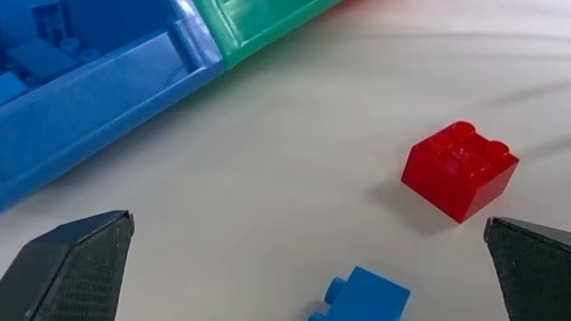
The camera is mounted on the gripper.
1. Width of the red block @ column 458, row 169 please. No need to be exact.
Close to 0.04 meters.
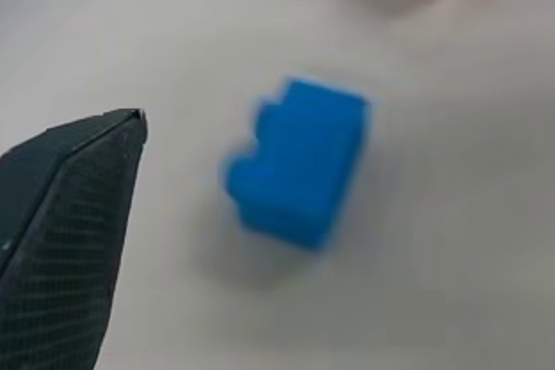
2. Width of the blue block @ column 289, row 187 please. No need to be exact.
Close to 0.02 meters.
